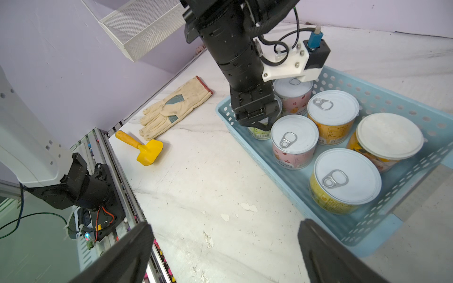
How far must the fingertips go to be at the light blue perforated basket at (375,225) in inches? Digits only.
7.2
You're trying to reach the pink can at (295,134). Move left or right?
right
